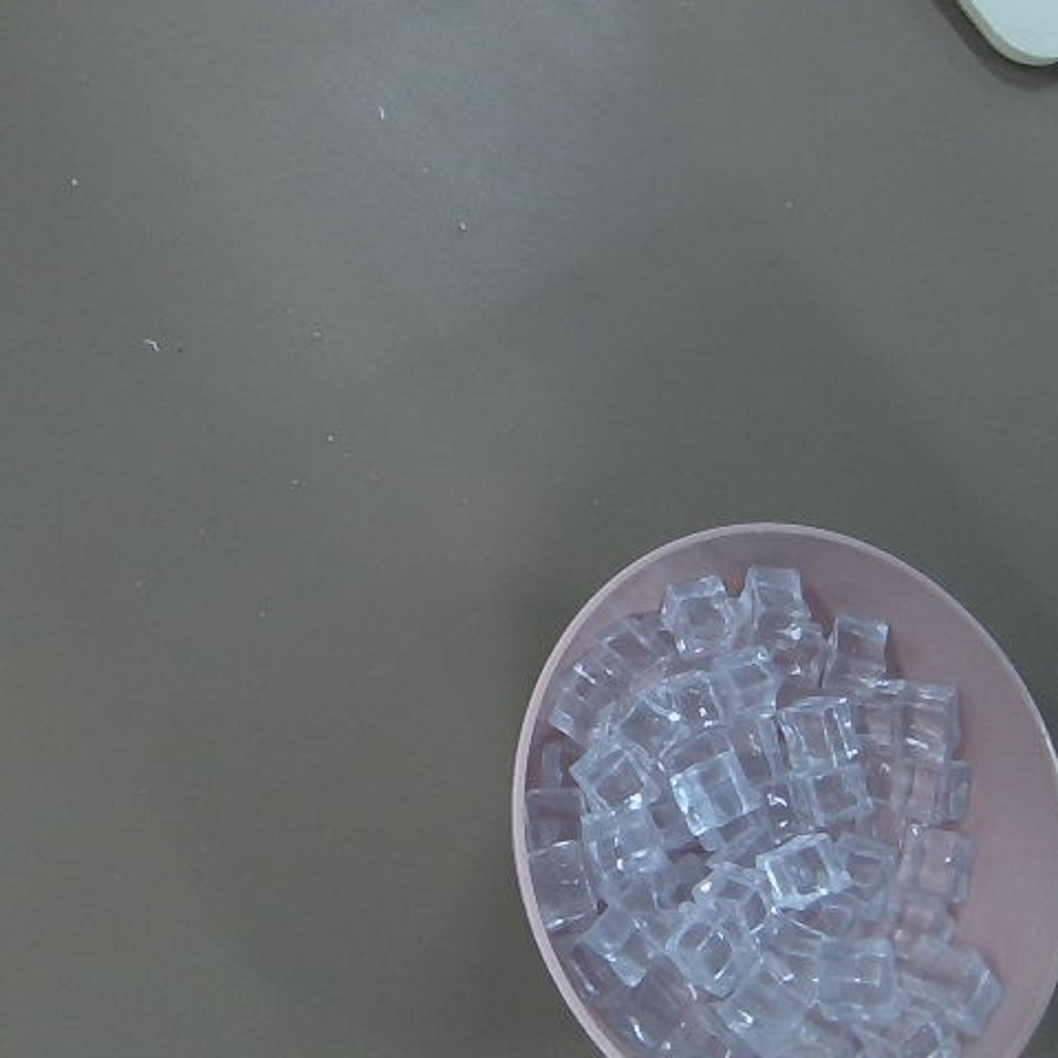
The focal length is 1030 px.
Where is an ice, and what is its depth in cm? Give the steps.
Location: (558, 865)
Endpoints: (551, 845), (572, 923)
Size in pixels = √((572 − 551)² + (923 − 845)²) = 81 px
Real size ≈ 2.6 cm
Distance from the camera = focal length × real size / size in pixels = 1030 × 2.6 / 81 = 33.1 cm
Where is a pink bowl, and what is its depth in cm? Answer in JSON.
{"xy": [1015, 915], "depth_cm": 35.9}
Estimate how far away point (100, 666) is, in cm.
39.5
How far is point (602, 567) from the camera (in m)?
0.452
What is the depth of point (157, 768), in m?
0.388
